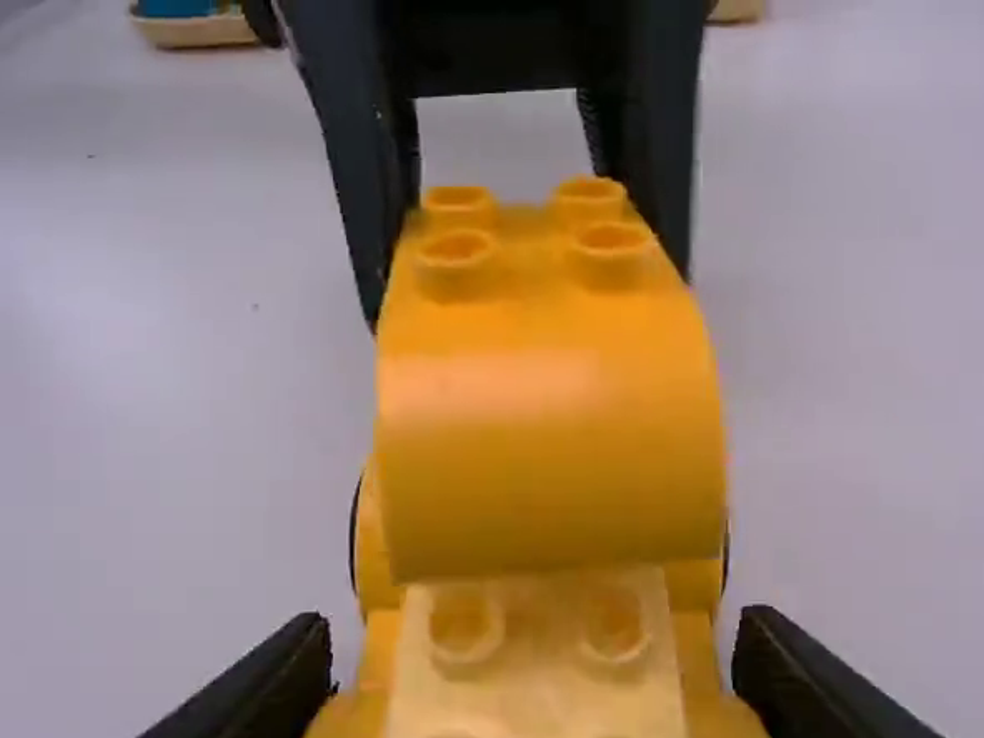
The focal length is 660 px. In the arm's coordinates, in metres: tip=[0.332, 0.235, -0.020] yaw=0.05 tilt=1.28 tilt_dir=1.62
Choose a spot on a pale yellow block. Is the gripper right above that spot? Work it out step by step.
Pale yellow block: pixel (533, 675)
Spot straight below the gripper: (539, 646)
Error right in the picture: about -0.001 m
Error up in the picture: about -0.019 m
Picture right, in the arm's axes = (cos(yaw), sin(yaw)) = (cos(0.05), sin(0.05)) = (0.999, 0.050)
Picture up, in the arm's axes = (-sin(yaw), cos(yaw)) = (-0.050, 0.999)
Move = error right * picture right + error up * picture up = -0.001 * (0.999, 0.050) + (-0.019) * (-0.050, 0.999) = (0.000, -0.019) m
Goal = tip + move = (0.332, 0.235) + (0.000, -0.019) = (0.332, 0.216) m
Distance to move = sqrt(0.000^2 + (-0.019)^2) = 0.019 m
Lined up (within 0.02 m)? 0.019 < 0.02, so yes
